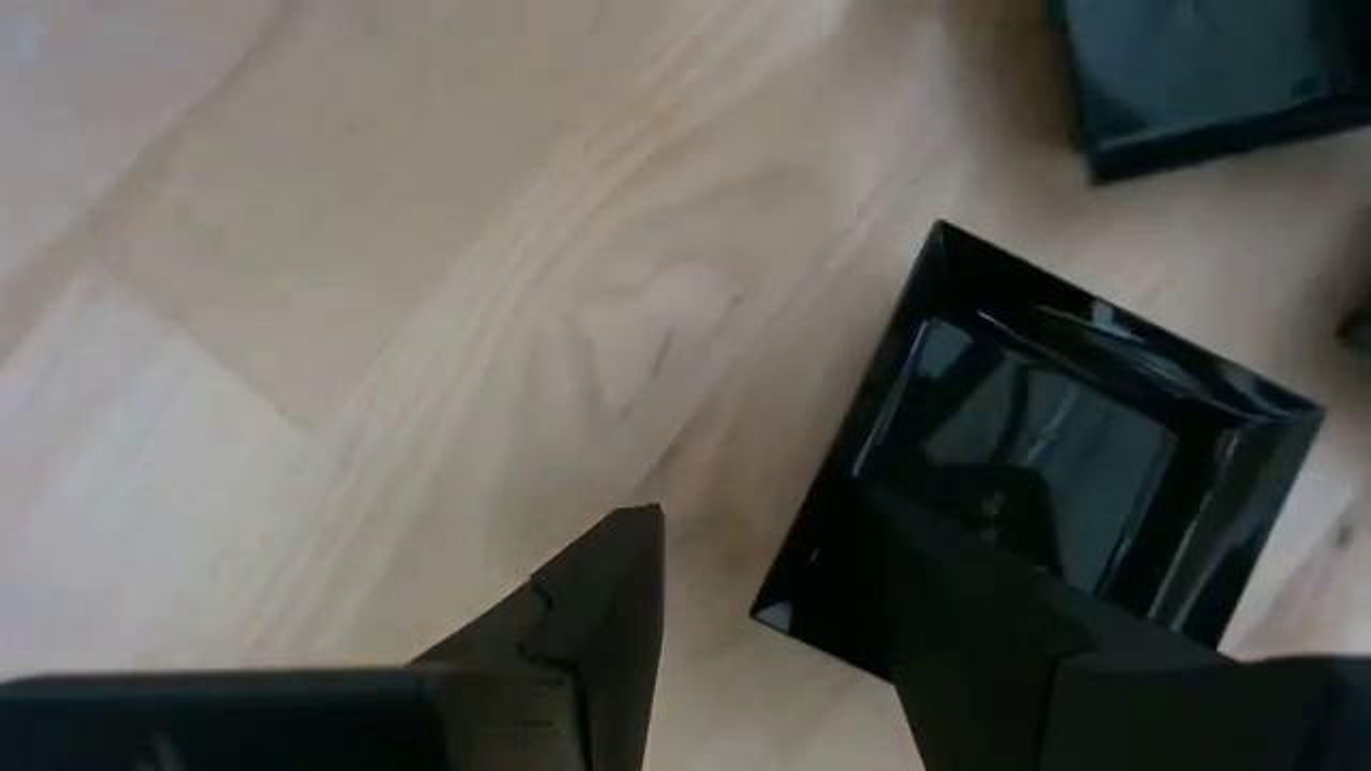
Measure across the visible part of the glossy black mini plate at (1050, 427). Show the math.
Physical size: about 6.5 cm
Edges: (847, 419), (1234, 602)
Size in pixels = sqrt((1234 - 847)^2 + (602 - 419)^2) = 428 px
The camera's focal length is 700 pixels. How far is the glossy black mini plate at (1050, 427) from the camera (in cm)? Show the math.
Distance = focal length * physical size / size in pixels = 700 * 6.5 / 428 = 10.6 cm
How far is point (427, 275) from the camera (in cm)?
11.5
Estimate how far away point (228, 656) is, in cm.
11.5
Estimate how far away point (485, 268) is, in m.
0.115
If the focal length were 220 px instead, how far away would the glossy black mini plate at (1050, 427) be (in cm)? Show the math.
Distance = focal length * physical size / size in pixels = 220 * 6.5 / 428 = 3.3 cm
